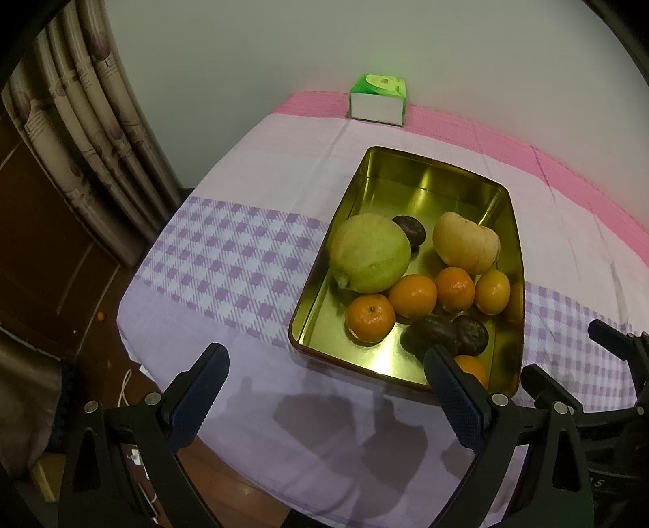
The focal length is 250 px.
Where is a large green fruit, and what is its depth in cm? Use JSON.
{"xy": [370, 248], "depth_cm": 17.3}
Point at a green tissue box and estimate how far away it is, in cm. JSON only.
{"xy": [377, 98], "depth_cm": 33.3}
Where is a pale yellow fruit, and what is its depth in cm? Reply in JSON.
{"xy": [469, 246], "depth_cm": 18.1}
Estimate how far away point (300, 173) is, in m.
0.307
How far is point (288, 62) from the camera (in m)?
0.408
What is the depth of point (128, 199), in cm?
70.6
